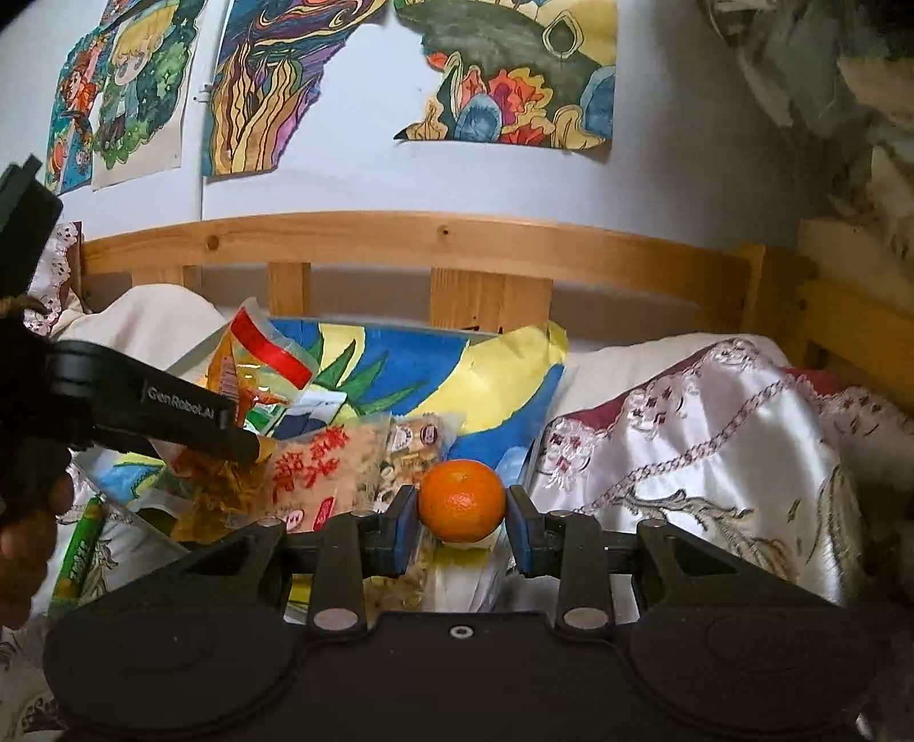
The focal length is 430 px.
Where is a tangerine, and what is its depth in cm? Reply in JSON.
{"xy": [461, 495], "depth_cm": 12.7}
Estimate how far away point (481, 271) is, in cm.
39.4
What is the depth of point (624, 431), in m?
0.252
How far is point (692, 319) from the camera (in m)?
0.384
